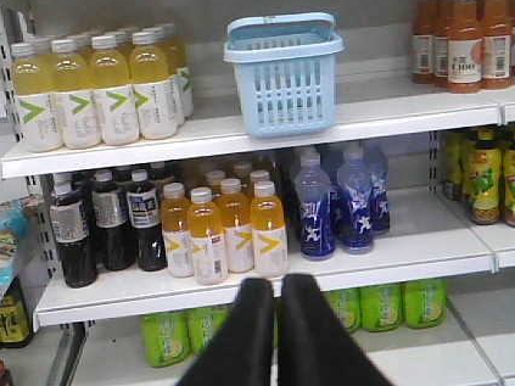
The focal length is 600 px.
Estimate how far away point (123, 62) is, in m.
1.02
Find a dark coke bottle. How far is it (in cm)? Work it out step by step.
Location: (113, 227)
Opposite edges: (96, 222), (128, 215)
Size in the image = √((128 - 96)² + (222 - 215)²) = 33 px
Actual size ≈ 6.5 cm
Depth = focal length · actual size / size in the image = 600 · 6.5 / 33 = 118.2 cm
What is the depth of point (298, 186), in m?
1.18
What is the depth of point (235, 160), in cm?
128.4
